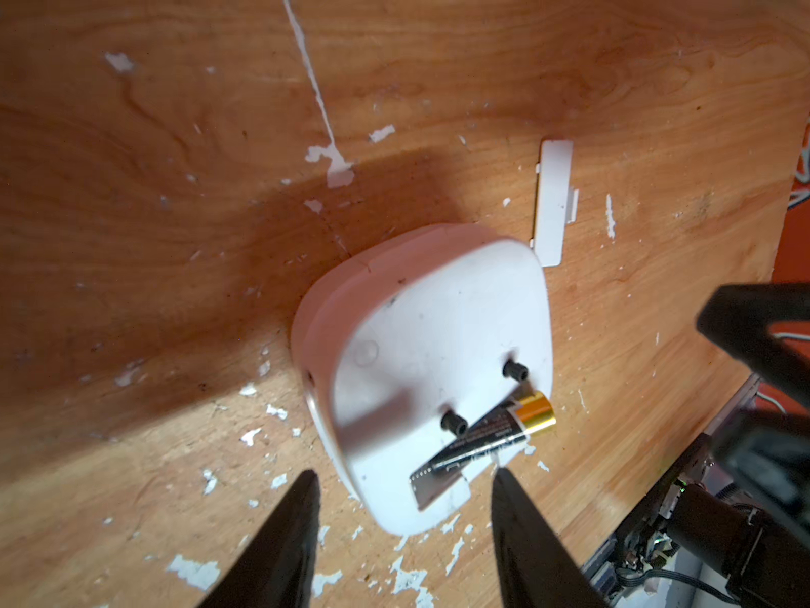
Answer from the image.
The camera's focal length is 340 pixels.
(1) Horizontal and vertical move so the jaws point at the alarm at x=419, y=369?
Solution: right: 4 mm, up: 27 mm
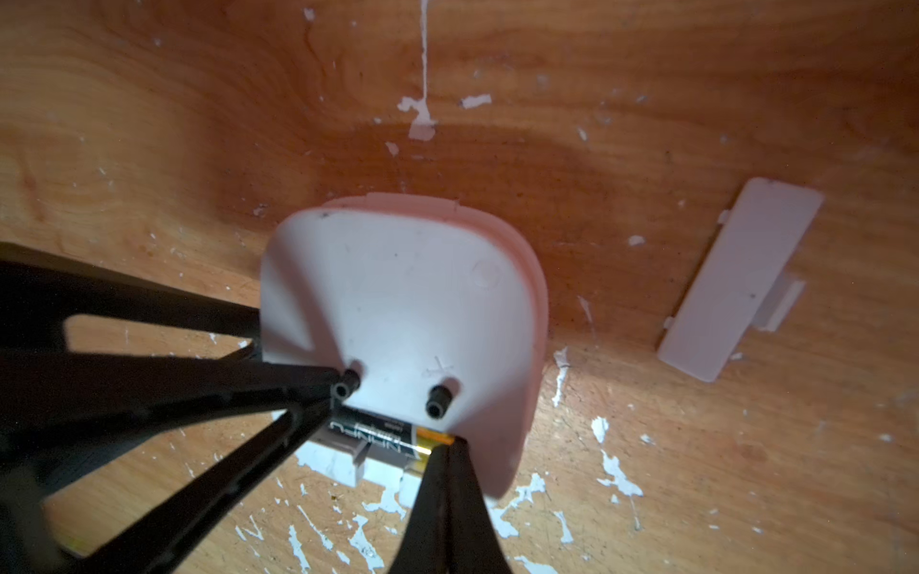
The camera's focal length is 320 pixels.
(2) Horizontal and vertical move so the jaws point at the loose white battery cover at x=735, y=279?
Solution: right: 88 mm, up: 44 mm
